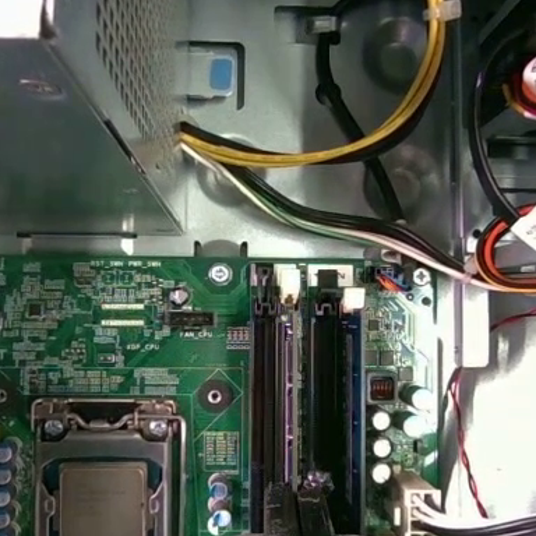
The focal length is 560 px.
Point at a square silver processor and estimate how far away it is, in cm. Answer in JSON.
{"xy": [102, 497], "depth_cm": 18.8}
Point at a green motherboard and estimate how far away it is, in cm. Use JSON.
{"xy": [34, 420], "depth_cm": 19.1}
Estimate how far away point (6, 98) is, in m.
0.07
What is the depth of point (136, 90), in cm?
10.6
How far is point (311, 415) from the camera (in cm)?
18.9
